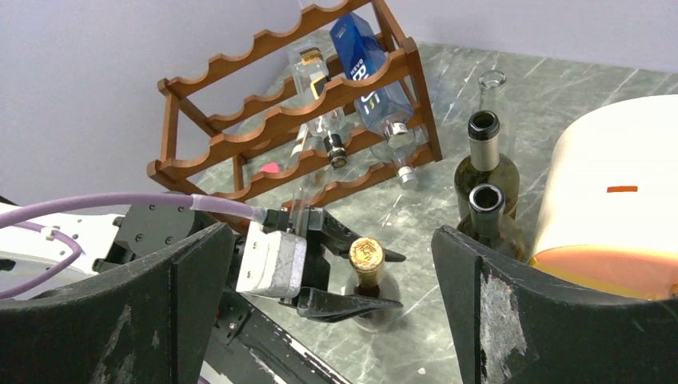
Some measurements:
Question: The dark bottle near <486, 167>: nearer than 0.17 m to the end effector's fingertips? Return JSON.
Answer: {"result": false}

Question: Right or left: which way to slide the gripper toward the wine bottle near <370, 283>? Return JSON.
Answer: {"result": "right"}

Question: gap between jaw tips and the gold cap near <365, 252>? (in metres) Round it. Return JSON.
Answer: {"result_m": 0.15}

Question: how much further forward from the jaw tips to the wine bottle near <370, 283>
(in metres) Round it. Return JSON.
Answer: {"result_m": 0.06}

